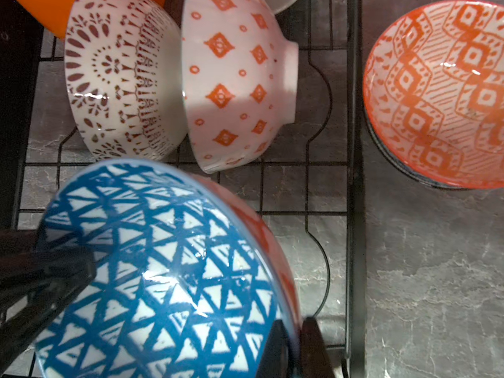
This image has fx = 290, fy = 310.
<question>How big is the gap between the gripper tips and the orange-patterned bowl at (471,95)? (in cm)</question>
<answer>Roughly 20.3 centimetres.</answer>
